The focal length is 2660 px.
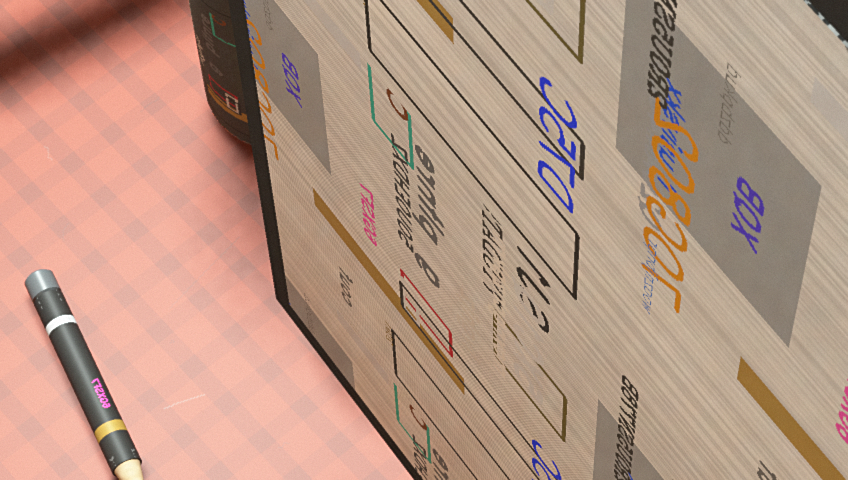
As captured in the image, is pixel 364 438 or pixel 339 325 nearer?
pixel 339 325

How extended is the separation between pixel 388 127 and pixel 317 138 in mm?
56

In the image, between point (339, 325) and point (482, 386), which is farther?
point (339, 325)

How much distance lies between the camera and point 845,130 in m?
0.36

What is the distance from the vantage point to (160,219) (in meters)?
0.83

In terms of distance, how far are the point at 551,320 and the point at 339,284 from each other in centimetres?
14.2

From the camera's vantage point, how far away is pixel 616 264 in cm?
46.9

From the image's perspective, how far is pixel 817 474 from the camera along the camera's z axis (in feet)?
1.44

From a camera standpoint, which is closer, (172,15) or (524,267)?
(524,267)

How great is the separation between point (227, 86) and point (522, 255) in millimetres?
318

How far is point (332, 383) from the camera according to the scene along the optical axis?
2.640 ft

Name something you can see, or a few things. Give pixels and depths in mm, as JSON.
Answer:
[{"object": "pen", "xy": [84, 375], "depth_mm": 798}]

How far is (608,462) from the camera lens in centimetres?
53.7

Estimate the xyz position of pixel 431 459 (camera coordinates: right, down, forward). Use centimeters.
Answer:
(0.2, 5.5, 66.9)

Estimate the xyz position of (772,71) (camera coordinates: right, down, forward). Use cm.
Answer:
(4.8, -2.3, 36.9)

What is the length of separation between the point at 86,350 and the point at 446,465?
0.597 ft

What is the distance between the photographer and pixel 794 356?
1.374 feet

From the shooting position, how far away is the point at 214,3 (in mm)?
778
